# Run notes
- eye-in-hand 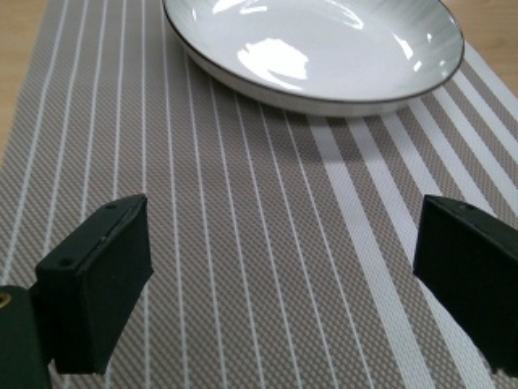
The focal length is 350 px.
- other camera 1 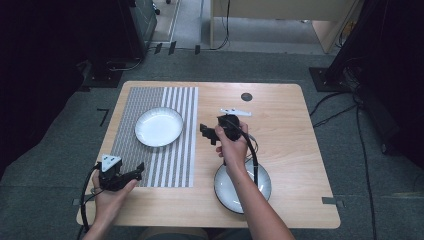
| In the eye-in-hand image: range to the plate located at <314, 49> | 9 inches |
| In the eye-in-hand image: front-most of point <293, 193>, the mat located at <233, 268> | the mat located at <233, 268> |
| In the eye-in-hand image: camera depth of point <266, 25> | 10 inches |
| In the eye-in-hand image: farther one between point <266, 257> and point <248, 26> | point <248, 26> |
